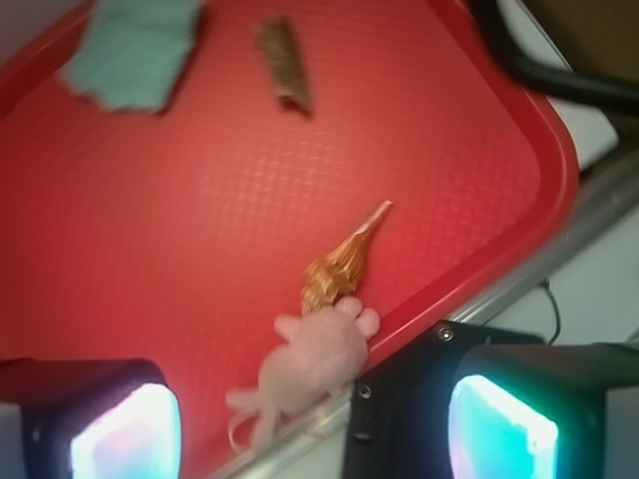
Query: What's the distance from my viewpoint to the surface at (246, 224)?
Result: Around 243 millimetres.
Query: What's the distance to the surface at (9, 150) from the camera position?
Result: 243 millimetres or so.
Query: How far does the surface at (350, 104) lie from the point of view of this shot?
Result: 247 millimetres.
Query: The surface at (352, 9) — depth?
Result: It's roughly 249 millimetres from the lens.
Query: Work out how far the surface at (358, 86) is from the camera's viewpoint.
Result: Maybe 247 millimetres.
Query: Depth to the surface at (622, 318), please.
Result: Maybe 246 millimetres.
